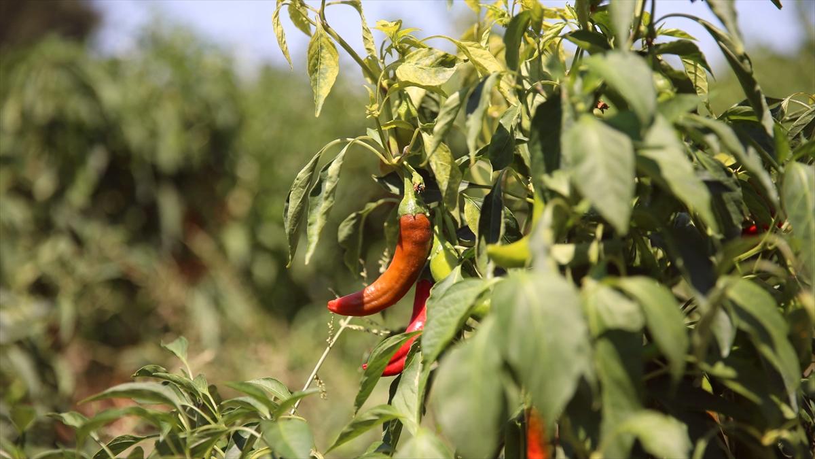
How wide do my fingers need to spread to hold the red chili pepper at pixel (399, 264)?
2 centimeters

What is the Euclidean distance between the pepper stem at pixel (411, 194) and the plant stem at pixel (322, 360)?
15 centimeters

